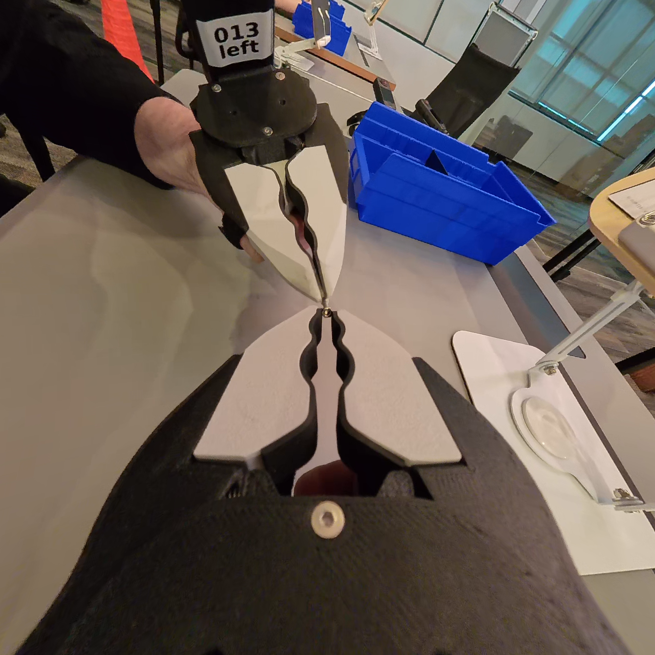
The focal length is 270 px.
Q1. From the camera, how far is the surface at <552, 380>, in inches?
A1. 13.4 in.

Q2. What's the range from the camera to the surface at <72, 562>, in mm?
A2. 131 mm.

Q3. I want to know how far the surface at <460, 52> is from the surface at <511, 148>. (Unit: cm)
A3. 160.8 cm.

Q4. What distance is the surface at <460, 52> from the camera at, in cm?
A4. 387.1 cm.

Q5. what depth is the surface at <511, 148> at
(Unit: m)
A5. 4.478 m.

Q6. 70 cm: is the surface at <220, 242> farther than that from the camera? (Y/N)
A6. N.

